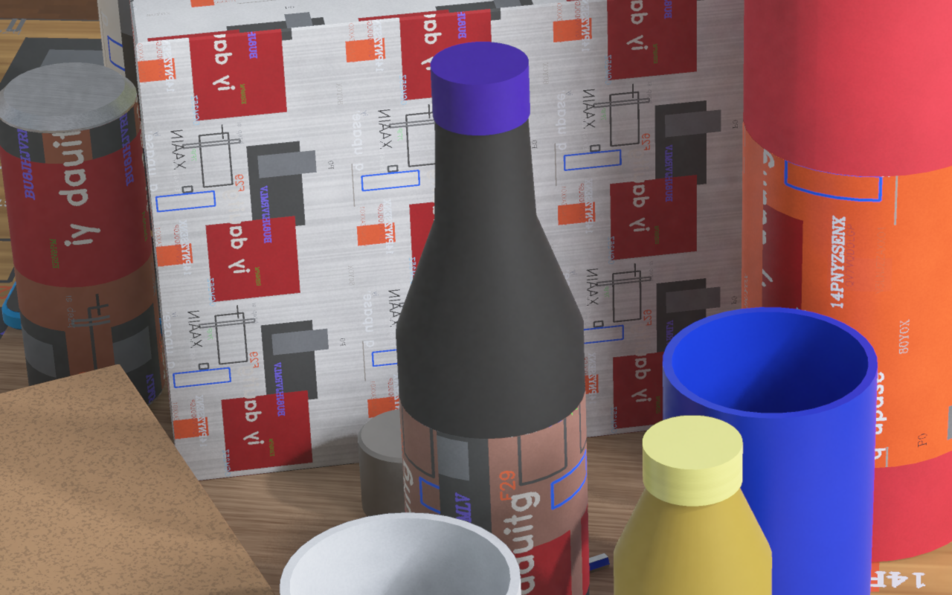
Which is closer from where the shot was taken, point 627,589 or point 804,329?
point 627,589

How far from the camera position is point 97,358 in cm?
120.0

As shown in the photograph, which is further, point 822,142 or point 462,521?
point 822,142

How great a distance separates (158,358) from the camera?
1.22 m

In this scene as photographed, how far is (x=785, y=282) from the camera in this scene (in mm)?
1080

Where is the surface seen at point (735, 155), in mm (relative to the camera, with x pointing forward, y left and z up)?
(1148, -94, 52)

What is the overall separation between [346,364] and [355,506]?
52 mm

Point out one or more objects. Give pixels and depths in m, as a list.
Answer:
- can [80,224]: 1.171 m

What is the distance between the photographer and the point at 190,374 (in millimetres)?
1159

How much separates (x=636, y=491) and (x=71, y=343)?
0.727ft

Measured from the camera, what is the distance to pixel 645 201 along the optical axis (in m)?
1.15

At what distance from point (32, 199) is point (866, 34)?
13.01 inches

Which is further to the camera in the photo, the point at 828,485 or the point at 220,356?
the point at 220,356

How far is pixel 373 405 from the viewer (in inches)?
46.35

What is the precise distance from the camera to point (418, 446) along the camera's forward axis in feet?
3.29

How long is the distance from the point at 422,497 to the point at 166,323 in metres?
0.17

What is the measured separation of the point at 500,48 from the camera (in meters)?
0.96

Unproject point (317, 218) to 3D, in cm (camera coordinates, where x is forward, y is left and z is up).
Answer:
(113.5, 5.7, 2.9)
